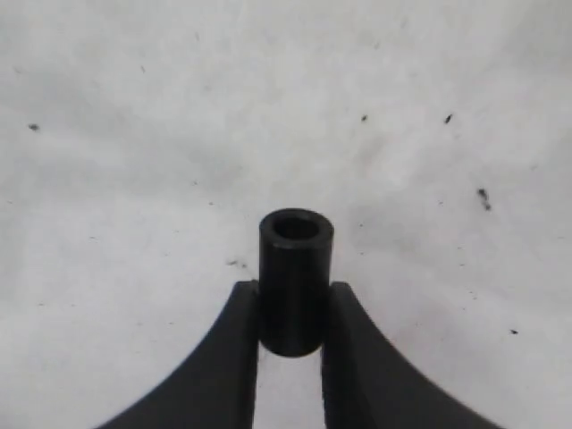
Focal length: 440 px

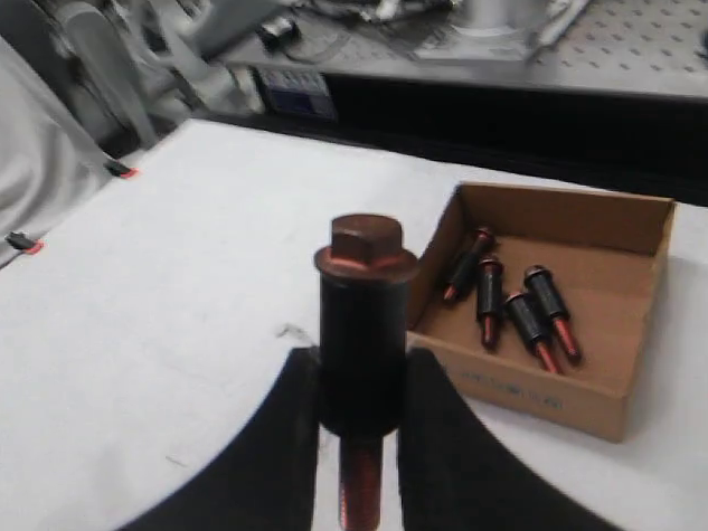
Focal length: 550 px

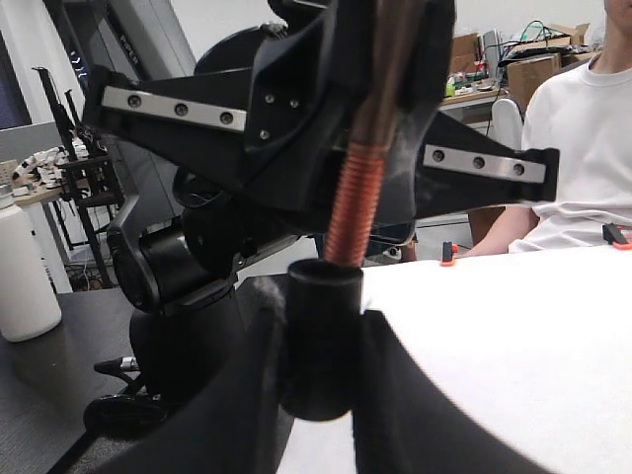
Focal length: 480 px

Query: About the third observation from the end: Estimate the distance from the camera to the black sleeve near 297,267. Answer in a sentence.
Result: Relative to the camera, the black sleeve near 297,267 sits at a depth of 102 millimeters.
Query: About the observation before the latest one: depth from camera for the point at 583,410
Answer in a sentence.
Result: From the lens, the point at 583,410 is about 292 millimeters away.
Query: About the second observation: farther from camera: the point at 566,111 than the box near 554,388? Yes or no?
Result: yes
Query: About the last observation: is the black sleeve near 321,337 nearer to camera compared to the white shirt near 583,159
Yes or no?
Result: yes
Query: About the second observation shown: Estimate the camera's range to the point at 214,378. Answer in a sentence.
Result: Relative to the camera, the point at 214,378 sits at a depth of 420 millimeters.
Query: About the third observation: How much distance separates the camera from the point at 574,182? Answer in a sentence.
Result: The point at 574,182 appears at a camera distance of 826 millimeters.
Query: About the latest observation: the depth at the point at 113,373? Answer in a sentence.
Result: The estimated depth of the point at 113,373 from the camera is 494 millimeters.
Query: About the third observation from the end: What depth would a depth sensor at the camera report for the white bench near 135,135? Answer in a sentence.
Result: The distance between the lens and the white bench near 135,135 is 158 millimeters.
